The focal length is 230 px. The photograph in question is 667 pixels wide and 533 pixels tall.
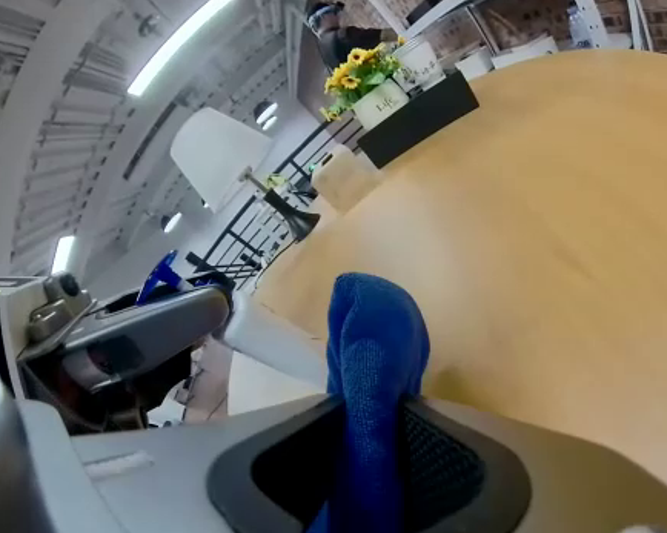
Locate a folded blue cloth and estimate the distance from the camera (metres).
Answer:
[371, 355], 0.095 metres

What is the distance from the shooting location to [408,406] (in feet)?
0.26

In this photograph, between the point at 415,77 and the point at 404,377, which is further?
the point at 415,77

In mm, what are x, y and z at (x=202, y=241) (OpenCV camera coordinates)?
(-2600, -498, 4433)

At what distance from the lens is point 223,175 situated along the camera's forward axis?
0.44 metres

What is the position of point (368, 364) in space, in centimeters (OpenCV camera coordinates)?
(1.4, 4.2, 9.3)

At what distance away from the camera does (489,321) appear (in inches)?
4.99

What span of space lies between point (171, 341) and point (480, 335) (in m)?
0.18

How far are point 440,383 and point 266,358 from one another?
112 millimetres

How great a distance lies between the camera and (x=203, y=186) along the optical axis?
1.511 ft

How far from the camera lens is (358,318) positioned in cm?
10.4

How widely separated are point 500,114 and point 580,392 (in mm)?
396

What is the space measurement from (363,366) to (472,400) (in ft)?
0.25

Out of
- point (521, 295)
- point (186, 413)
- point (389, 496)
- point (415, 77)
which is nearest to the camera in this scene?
point (389, 496)

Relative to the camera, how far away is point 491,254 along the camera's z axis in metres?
0.15

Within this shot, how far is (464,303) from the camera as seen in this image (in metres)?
0.15

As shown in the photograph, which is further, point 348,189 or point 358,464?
point 348,189

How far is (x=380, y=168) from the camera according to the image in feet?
1.61
